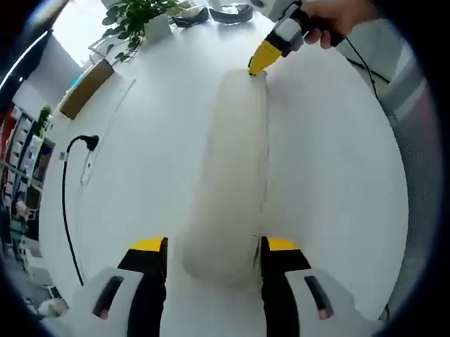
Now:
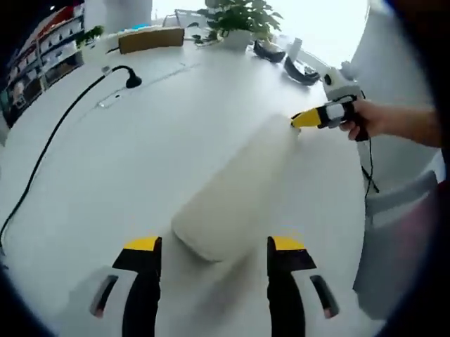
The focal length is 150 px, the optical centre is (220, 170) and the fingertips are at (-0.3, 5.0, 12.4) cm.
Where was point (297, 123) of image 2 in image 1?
[255, 69]
